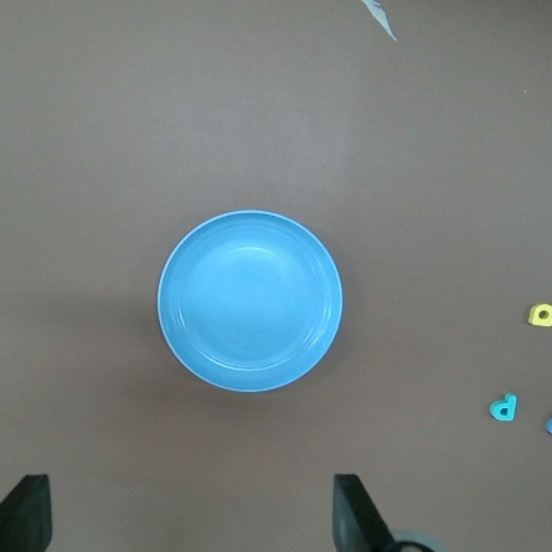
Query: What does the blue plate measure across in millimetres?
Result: 196
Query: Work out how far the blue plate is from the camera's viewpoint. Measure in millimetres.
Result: 527
